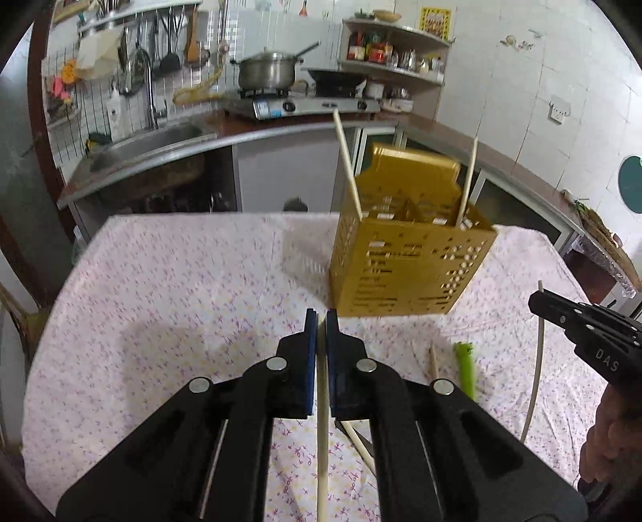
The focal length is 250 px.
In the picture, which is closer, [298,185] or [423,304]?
[423,304]

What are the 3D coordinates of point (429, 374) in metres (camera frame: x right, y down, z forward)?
(0.115, 0.125, 0.222)

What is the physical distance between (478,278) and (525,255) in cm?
20.1

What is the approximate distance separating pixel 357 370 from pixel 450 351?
0.749ft

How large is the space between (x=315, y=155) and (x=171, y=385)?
3.483 feet

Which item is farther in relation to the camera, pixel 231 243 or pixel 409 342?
pixel 231 243

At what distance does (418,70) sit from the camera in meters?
1.201

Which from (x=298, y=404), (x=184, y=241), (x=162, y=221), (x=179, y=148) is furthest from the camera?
(x=179, y=148)

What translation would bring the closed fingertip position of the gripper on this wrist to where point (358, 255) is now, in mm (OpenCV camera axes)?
(32, -36, 78)

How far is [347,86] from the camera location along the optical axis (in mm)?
1037

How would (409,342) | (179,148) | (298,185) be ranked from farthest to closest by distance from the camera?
(298,185), (179,148), (409,342)

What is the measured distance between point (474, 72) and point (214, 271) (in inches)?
73.34

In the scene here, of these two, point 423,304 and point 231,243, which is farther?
point 231,243

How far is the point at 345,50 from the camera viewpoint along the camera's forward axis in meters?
1.250

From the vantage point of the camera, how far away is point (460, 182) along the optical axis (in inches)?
42.01

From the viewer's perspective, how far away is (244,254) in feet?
1.049

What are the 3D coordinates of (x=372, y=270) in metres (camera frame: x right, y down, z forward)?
(0.048, 0.013, 0.224)

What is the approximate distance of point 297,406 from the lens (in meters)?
0.065

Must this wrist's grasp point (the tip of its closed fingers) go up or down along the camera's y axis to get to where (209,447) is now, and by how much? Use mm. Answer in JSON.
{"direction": "down", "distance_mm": 19}

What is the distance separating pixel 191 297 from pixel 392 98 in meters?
1.827

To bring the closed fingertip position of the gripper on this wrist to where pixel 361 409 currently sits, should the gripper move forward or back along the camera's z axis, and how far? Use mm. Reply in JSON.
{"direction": "back", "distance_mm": 65}

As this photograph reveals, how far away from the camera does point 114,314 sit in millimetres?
216

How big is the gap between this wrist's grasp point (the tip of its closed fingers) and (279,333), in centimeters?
12.8

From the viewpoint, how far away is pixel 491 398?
19.6cm

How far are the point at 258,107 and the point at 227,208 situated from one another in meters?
0.444

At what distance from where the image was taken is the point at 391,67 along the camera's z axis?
3.862 feet

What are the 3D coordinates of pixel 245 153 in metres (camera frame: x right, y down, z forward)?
(-0.268, -0.365, 0.808)
